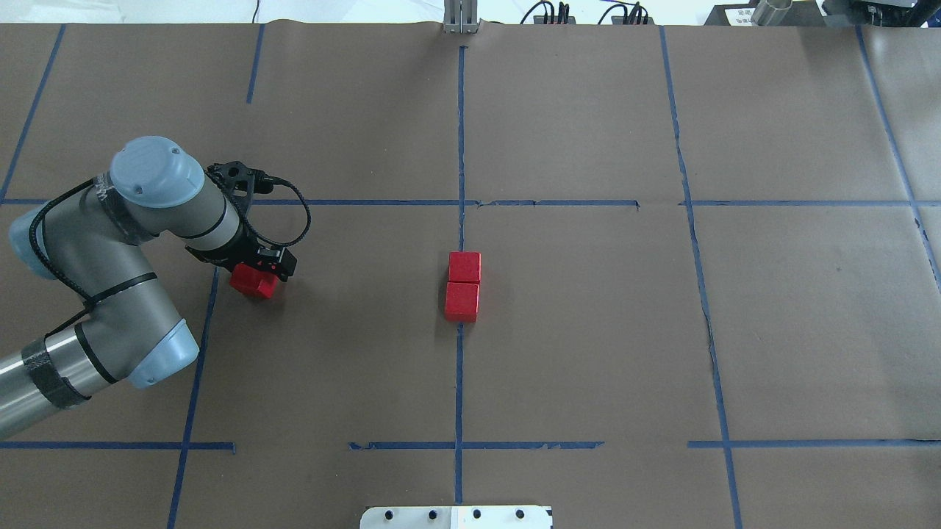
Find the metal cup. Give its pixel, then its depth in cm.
(767, 12), 107.6 cm
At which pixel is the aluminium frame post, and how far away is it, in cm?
(459, 16), 99.2 cm
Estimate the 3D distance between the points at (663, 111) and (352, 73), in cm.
59.7
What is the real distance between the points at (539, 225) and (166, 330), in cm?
57.1
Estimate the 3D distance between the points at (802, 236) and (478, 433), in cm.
64.5
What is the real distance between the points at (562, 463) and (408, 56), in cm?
79.0
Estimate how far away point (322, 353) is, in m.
0.80
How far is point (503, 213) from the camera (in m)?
0.89
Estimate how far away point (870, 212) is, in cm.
89.8
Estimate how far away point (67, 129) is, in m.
0.94
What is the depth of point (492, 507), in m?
0.71
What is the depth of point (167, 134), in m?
0.94
